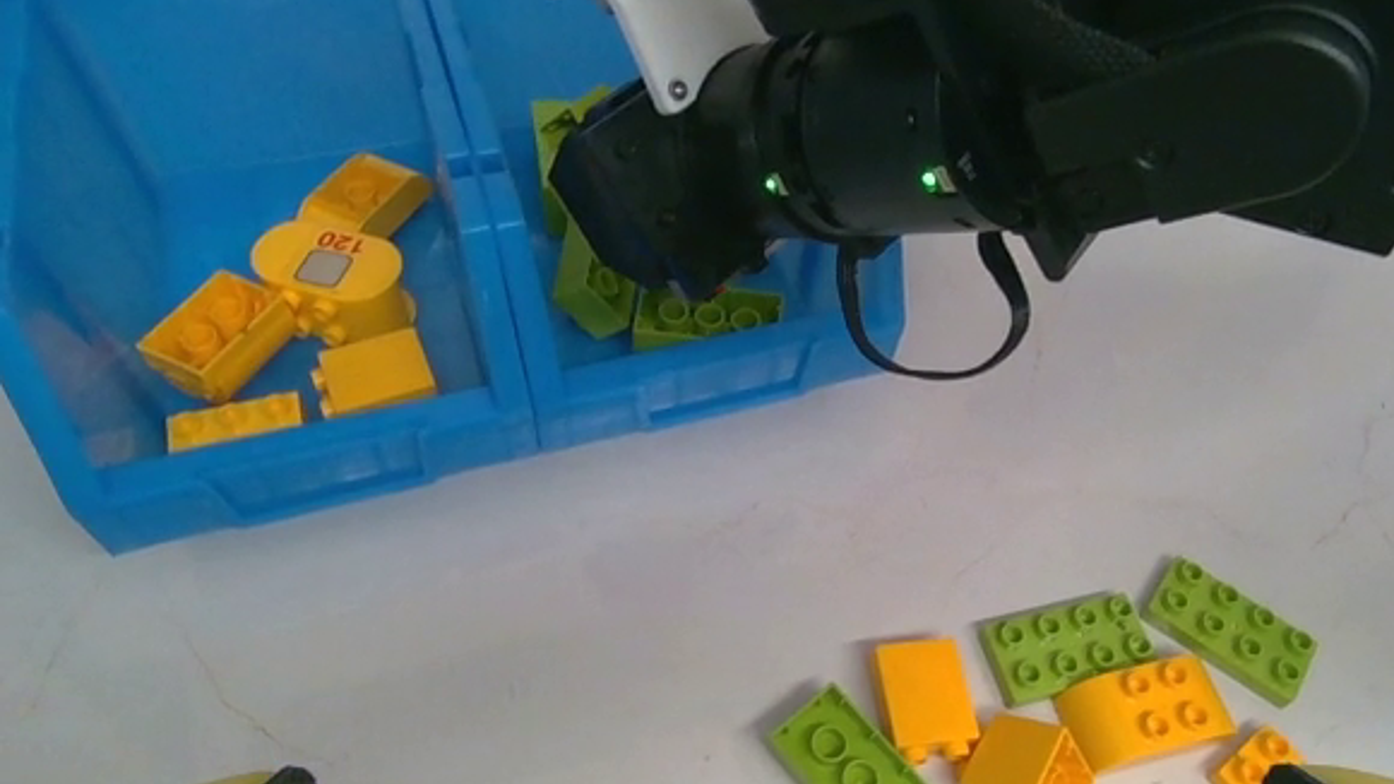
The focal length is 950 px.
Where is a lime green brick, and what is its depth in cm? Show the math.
Pixel: (1049, 648)
Endpoints: (1052, 607), (1080, 679)
Apparent size = √((1080 − 1052)² + (679 − 607)²) = 77 px
Physical size ≈ 2.9 cm
Depth = focal length × physical size / apparent size = 950 × 2.9 / 77 = 35.8 cm
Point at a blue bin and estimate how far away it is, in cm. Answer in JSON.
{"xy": [188, 75], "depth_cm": 41.9}
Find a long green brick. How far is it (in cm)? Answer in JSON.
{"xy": [847, 765], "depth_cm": 32.6}
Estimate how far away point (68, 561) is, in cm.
35.0
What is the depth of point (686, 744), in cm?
33.7
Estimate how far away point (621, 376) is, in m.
0.36
